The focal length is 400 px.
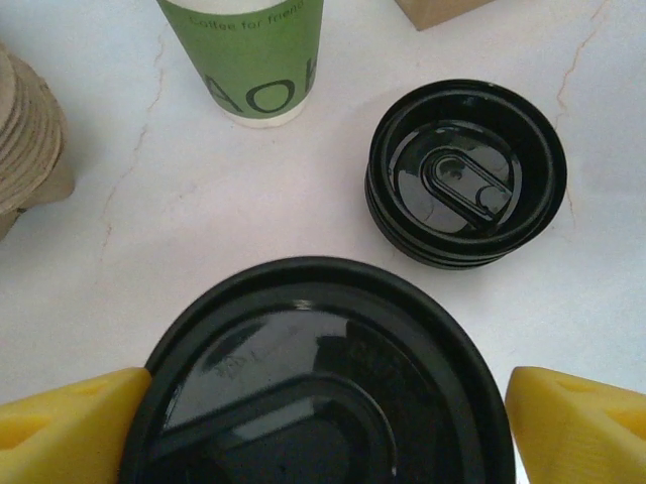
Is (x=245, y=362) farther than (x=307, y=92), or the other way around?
(x=307, y=92)

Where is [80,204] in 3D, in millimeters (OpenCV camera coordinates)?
(-142, -22, 229)

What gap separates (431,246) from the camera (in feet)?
0.592

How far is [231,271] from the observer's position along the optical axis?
0.712 ft

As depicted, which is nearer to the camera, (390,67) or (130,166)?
(130,166)

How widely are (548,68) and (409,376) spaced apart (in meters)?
0.250

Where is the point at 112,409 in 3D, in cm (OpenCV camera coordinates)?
(-4.2, 3.4, 7.8)

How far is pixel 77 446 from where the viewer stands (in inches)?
2.66

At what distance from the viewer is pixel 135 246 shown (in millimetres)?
222

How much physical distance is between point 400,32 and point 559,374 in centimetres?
24.7

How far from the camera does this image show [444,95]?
193mm

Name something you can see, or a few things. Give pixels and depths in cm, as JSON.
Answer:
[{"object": "white desk", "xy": [252, 232], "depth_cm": 22.4}, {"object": "black lid", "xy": [303, 333], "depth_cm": 10.2}]

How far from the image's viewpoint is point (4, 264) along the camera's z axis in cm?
21.9

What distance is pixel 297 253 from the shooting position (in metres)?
0.219

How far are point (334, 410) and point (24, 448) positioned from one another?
0.061 m

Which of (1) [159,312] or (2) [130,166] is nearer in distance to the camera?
(1) [159,312]

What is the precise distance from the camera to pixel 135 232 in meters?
0.224

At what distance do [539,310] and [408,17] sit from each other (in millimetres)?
206
